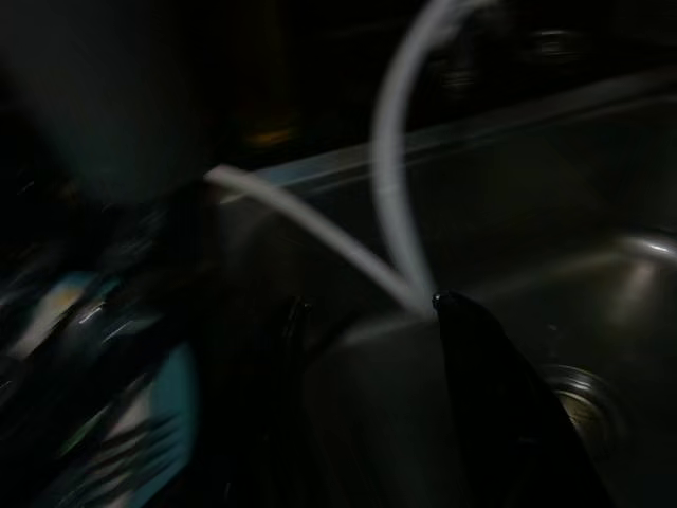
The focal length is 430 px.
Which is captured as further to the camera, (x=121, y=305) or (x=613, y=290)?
(x=613, y=290)

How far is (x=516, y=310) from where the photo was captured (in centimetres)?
48.7

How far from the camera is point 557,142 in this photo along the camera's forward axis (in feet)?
1.389

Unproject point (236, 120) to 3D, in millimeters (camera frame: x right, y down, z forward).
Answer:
(-92, -110, 374)

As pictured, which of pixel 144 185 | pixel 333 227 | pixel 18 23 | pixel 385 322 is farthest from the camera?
pixel 385 322

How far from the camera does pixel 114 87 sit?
27.2 centimetres

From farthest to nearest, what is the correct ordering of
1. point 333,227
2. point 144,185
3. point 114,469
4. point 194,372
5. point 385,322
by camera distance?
point 385,322 > point 333,227 > point 144,185 > point 194,372 > point 114,469

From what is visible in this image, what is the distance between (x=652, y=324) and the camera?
0.460 meters

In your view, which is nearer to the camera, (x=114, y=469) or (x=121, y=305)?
(x=114, y=469)

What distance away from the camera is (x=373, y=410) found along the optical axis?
1.383ft

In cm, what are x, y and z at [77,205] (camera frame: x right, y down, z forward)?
(-19.8, -3.1, 32.1)

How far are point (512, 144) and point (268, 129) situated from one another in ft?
0.743

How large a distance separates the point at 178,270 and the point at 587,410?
0.394 meters

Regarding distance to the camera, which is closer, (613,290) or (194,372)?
(194,372)

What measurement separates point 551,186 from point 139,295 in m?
0.406

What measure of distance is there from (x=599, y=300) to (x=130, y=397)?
489mm

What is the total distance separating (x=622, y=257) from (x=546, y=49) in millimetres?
256

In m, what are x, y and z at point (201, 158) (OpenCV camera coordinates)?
(-0.110, -0.069, 0.336)

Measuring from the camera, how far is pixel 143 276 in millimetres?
232

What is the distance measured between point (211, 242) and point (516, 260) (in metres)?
0.350

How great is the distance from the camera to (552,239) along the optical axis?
49.8 centimetres

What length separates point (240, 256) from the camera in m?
0.324

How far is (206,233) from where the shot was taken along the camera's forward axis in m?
0.317
